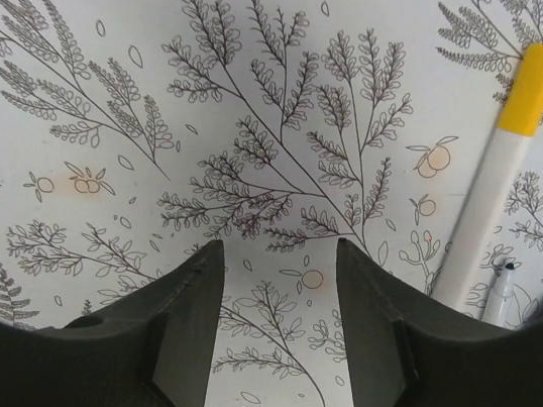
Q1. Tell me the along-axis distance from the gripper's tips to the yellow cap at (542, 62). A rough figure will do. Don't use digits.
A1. forty-one millimetres

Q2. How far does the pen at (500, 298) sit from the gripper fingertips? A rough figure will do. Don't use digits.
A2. one hundred three millimetres

